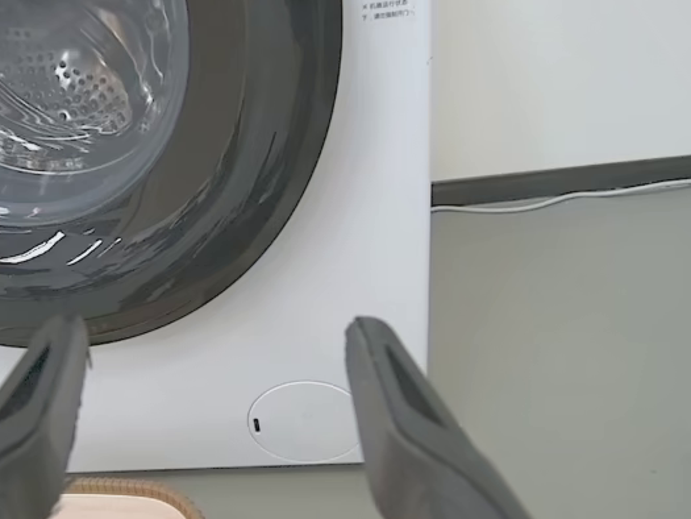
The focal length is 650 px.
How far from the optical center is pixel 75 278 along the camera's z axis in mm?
478

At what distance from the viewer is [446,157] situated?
40.50 inches

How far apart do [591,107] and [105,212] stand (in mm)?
778

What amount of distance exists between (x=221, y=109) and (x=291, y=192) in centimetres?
7.5

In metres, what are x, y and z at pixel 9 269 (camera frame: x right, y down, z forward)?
(-0.265, 0.010, 0.473)

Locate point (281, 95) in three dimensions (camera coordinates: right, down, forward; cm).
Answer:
(-4.1, -10.5, 41.1)

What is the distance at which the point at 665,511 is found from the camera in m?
0.630

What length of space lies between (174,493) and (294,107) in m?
0.294

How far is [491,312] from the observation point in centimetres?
85.2

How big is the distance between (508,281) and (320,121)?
54.3cm

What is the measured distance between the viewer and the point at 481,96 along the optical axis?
3.199 feet

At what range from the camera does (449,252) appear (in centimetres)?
95.9

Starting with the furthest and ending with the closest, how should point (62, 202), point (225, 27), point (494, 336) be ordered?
point (494, 336)
point (62, 202)
point (225, 27)

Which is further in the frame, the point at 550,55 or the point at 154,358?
the point at 550,55

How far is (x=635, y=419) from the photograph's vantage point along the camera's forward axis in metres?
0.711

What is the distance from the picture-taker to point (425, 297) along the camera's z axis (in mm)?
548

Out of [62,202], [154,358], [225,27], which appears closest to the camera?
[225,27]

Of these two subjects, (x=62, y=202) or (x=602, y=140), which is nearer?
(x=62, y=202)

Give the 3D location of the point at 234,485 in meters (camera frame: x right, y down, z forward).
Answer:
(-0.113, 0.230, 0.658)

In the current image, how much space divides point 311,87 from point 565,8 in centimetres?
63.3

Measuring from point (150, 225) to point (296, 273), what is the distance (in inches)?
4.97

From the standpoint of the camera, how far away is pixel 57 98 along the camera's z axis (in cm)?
46.5

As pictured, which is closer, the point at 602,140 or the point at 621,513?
the point at 621,513
